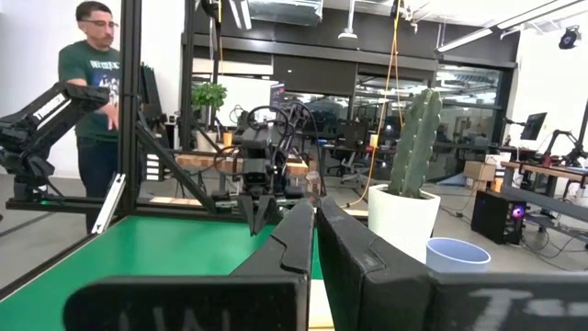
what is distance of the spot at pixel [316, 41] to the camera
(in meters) 4.19m.
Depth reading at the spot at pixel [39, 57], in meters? 3.15m.
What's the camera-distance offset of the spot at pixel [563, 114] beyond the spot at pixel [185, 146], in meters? 1.71m.
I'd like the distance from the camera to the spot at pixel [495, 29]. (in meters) 3.21m.
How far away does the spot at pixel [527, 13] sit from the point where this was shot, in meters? 2.91m.
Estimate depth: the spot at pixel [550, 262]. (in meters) 2.47m.
